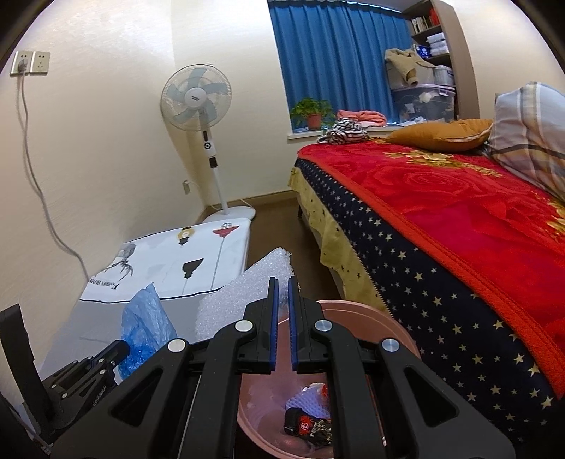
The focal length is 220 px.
what's the real distance pixel 320,187 to the bubble wrap located at 244,293
Answer:
~51.4 cm
What distance is there between pixel 395,290 and pixel 211,355?
Answer:
Estimated: 27.1 cm.
I'm trying to figure out if pixel 216,252 or the bubble wrap located at 244,293 is closer to the camera. Which?
Answer:
I'd say the bubble wrap located at 244,293.
